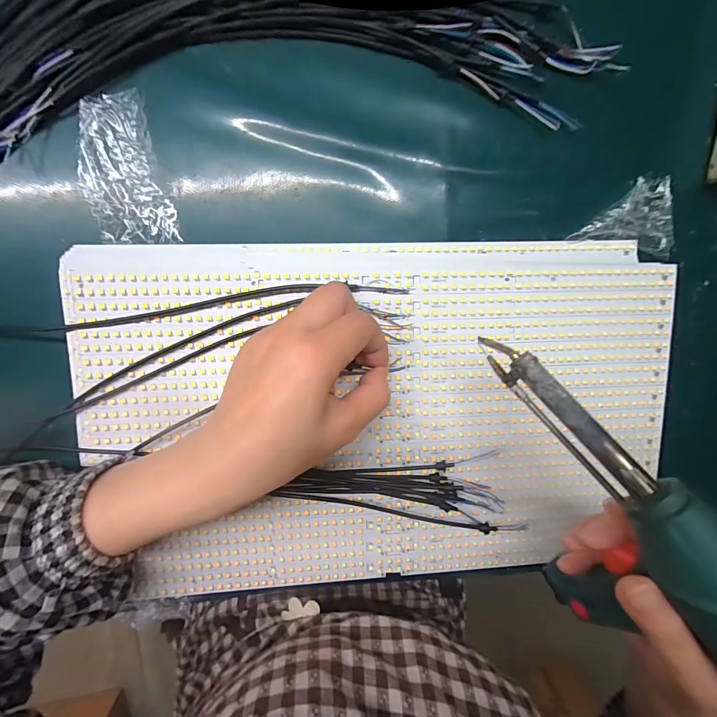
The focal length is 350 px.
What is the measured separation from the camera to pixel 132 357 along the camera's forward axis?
0.751ft

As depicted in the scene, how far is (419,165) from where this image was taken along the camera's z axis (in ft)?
0.840

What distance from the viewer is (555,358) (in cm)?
25.9

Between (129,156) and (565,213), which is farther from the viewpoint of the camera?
(565,213)

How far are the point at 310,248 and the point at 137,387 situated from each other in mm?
154

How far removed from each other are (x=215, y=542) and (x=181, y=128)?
0.292m

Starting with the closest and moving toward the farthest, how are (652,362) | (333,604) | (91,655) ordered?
(652,362), (333,604), (91,655)

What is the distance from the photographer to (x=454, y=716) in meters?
0.188

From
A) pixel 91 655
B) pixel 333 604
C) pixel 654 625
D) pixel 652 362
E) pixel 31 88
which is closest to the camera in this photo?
pixel 654 625

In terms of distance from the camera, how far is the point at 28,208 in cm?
23.2

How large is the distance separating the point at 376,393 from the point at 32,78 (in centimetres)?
29.4

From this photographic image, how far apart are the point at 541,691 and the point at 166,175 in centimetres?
155.6

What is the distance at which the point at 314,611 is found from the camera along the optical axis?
0.877 ft

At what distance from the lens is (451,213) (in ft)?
0.863

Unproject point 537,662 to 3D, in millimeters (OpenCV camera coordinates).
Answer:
(555, 946, 1084)

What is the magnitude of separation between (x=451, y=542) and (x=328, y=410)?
0.168 m

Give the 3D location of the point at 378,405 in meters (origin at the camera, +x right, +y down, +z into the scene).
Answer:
(0.012, 0.029, 0.213)

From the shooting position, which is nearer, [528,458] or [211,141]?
[211,141]

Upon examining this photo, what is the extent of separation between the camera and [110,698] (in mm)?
977

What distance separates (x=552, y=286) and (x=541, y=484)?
0.152m

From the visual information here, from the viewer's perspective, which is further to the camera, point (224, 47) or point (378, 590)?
point (378, 590)

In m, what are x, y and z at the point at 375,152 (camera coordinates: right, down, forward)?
(0.012, -0.149, 0.252)

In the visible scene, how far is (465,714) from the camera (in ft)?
0.635
